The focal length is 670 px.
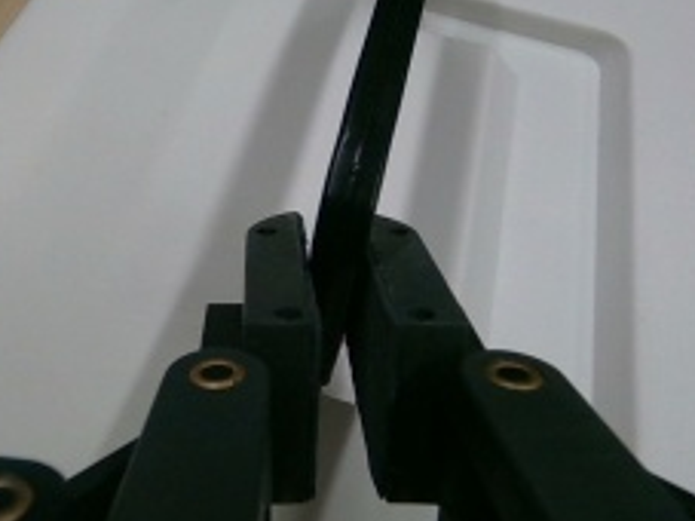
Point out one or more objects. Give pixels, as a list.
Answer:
- handle (375, 117)

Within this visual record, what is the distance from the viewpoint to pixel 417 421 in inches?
3.19

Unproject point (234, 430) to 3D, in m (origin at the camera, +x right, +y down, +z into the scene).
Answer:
(-0.011, 0.016, 0.064)

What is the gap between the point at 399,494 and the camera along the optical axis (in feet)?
0.275

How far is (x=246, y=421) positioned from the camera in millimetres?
65

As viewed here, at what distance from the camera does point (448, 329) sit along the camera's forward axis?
3.16 inches

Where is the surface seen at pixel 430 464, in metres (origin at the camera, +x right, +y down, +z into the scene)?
(0.010, 0.024, 0.083)

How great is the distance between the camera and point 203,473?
58 mm

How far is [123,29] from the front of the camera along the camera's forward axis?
0.181 meters

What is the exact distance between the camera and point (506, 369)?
0.077 m

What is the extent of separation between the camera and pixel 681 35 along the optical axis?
0.232 meters

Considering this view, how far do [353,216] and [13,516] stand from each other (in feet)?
0.189
